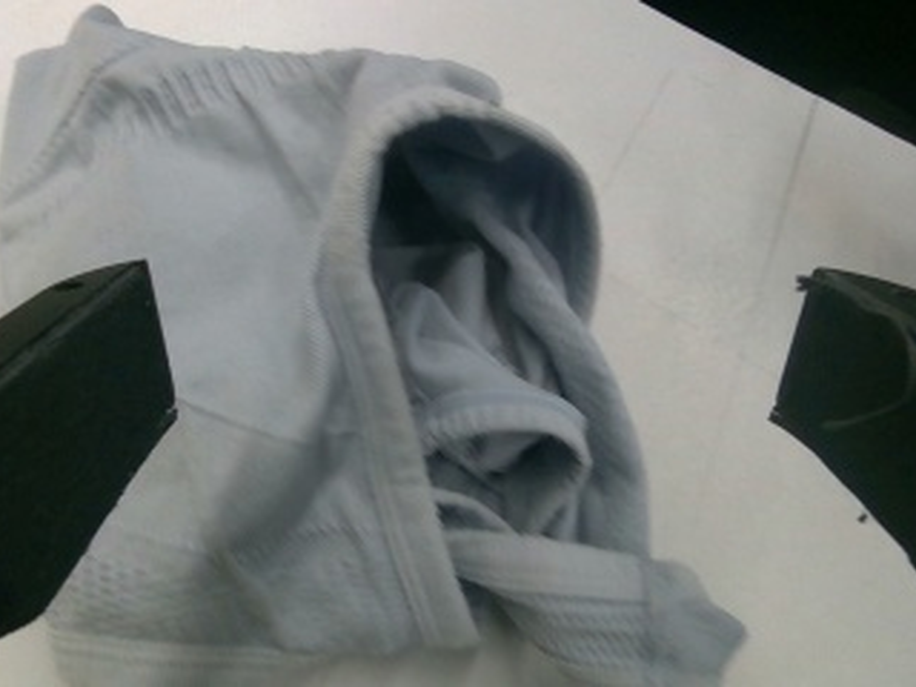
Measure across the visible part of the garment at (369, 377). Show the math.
Physical span: about 16.3 cm
Edges: (369, 52), (369, 651)
Apparent span = 651 - 52 = 599 px
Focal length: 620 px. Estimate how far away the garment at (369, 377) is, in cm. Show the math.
Distance from the camera = focal length * physical span / apparent span = 620 * 16.3 / 599 = 16.9 cm
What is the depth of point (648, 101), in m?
0.37
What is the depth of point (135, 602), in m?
0.14
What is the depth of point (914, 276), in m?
0.35
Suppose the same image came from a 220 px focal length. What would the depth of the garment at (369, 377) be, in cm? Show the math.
Distance from the camera = focal length * physical span / apparent span = 220 * 16.3 / 599 = 6.0 cm
